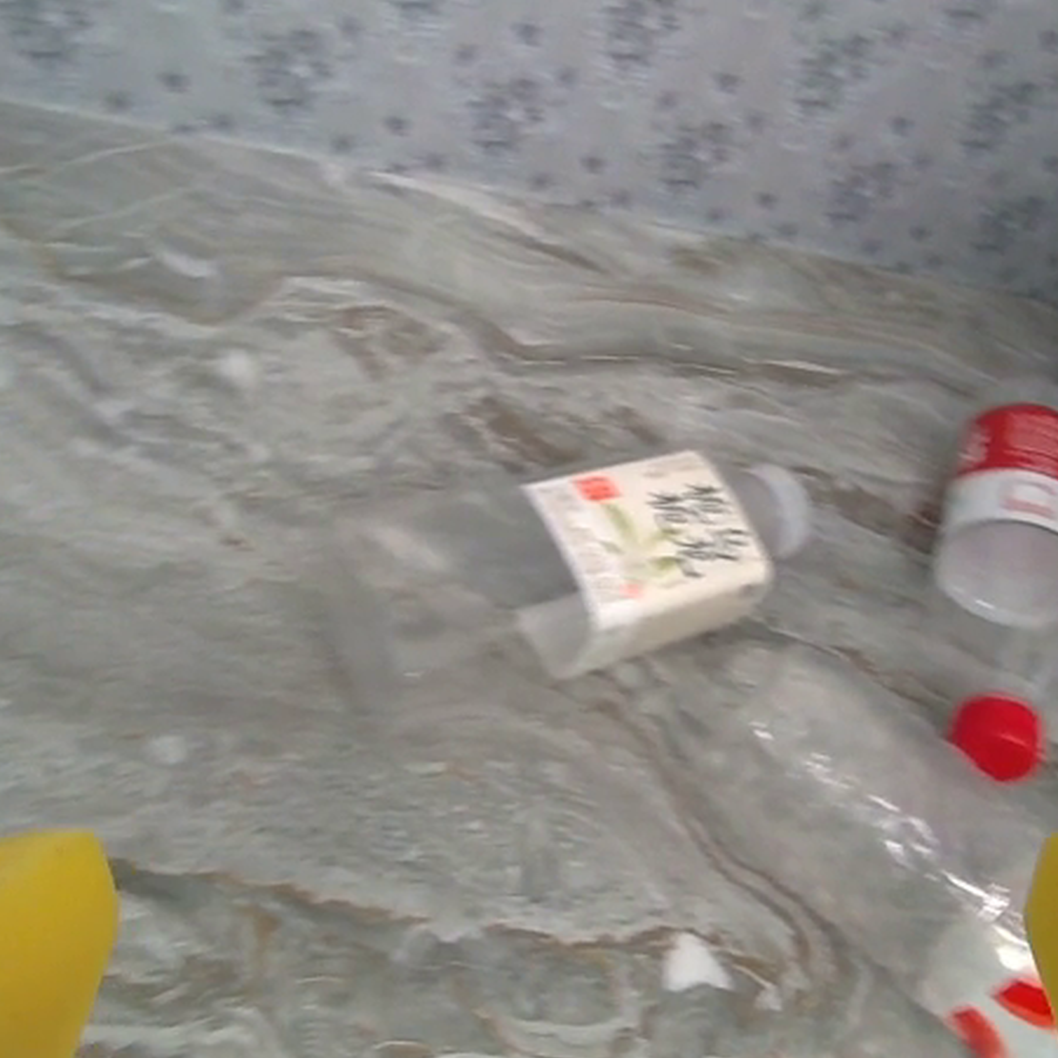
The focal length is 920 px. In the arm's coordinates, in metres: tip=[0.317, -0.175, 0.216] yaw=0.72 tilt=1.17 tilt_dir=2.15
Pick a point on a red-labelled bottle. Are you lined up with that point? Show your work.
Red-labelled bottle: at (1021, 505)
Spot straight below the gripper: below the picture
Gap right in the picture ~ 0.245 m
Gap up in the picture ~ 0.232 m
Picture right, in the arm's axes = (cos(yaw), sin(yaw)) = (cos(0.72), sin(0.72)) = (0.752, 0.659)
Picture up, in the arm's axes = (-sin(yaw), cos(yaw)) = (-0.659, 0.752)
Move = gap right * picture right + gap up * picture up = 0.245 * (0.752, 0.659) + 0.232 * (-0.659, 0.752) = (0.031, 0.336) m
Goal = tip + move = (0.317, -0.175) + (0.031, 0.336) = (0.348, 0.161) m
Distance to move = sqrt(0.031**2 + 0.336**2) = 0.337 m
Lined up (within 0.02 m)? 0.337 >= 0.02, so no
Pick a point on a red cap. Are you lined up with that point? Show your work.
Red cap: at (998, 737)
Spot straight below the gripper: below the picture
Gap right in the picture ~ 0.212 m
Gap up in the picture ~ 0.128 m
Picture right, in the arm's axes = (cos(yaw), sin(yaw)) = (cos(0.72), sin(0.72)) = (0.752, 0.659)
Picture up, in the arm's axes = (-sin(yaw), cos(yaw)) = (-0.659, 0.752)
Move = gap right * picture right + gap up * picture up = 0.212 * (0.752, 0.659) + 0.128 * (-0.659, 0.752) = (0.075, 0.236) m
Goal = tip + move = (0.317, -0.175) + (0.075, 0.236) = (0.392, 0.061) m
Distance to move = sqrt(0.075**2 + 0.236**2) = 0.248 m
Lined up (within 0.02 m)? 0.248 >= 0.02, so no
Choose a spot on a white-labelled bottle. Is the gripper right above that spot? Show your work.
White-labelled bottle: at (650, 550)
Spot straight below the gripper: below the picture
Gap right in the picture ~ 0.075 m
Gap up in the picture ~ 0.174 m
Picture right, in the arm's axes = (cos(yaw), sin(yaw)) = (cos(0.72), sin(0.72)) = (0.752, 0.659)
Picture up, in the arm's axes = (-sin(yaw), cos(yaw)) = (-0.659, 0.752)
Move = gap right * picture right + gap up * picture up = 0.075 * (0.752, 0.659) + 0.174 * (-0.659, 0.752) = (-0.058, 0.180) m
Goal = tip + move = (0.317, -0.175) + (-0.058, 0.180) = (0.259, 0.005) m
Distance to move = sqrt((-0.058)**2 + 0.180**2) = 0.189 m
Lined up (within 0.02 m)? 0.189 >= 0.02, so no
